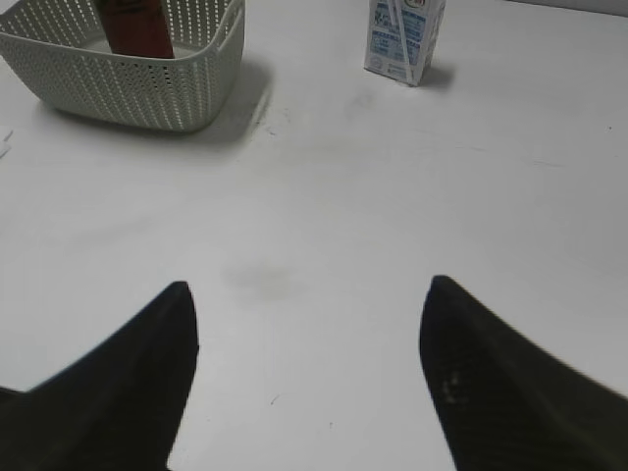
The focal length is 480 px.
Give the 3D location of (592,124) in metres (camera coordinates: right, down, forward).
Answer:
(0.268, -0.091, 0.471)

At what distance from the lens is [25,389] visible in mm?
300

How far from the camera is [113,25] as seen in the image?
40.5 cm

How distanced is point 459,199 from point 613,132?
187 millimetres

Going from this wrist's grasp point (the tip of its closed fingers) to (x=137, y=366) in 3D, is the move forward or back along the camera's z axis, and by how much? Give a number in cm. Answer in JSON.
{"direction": "back", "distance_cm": 3.8}

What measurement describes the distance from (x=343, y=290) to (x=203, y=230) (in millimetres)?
120

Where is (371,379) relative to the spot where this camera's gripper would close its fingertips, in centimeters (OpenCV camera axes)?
(3.7, 7.9, 19.0)

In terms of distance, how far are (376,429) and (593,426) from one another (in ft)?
0.82

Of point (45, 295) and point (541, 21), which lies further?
point (541, 21)

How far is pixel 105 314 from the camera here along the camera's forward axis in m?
0.33

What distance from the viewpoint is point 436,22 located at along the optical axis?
0.45 metres

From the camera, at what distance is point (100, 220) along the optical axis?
1.245 ft

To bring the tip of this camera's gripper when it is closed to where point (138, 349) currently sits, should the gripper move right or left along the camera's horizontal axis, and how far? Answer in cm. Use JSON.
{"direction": "left", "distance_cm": 3.0}

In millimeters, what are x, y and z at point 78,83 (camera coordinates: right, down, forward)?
(-192, -108, 393)

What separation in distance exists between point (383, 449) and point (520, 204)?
0.758ft

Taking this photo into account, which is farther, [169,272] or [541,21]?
[541,21]

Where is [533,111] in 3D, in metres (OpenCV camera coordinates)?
(0.215, -0.105, 0.480)

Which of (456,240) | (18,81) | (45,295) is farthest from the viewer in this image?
(18,81)

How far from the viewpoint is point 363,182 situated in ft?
1.36

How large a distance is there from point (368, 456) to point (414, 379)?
56 millimetres

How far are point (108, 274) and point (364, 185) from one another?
21.3 centimetres

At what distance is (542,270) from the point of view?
14.44 inches

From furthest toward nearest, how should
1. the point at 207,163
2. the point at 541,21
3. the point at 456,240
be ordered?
1. the point at 541,21
2. the point at 207,163
3. the point at 456,240

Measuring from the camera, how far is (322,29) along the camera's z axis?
1.828 ft

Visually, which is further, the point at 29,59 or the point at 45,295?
the point at 29,59

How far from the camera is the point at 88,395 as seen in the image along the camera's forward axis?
0.238 feet

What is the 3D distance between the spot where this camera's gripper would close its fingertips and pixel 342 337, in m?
0.21
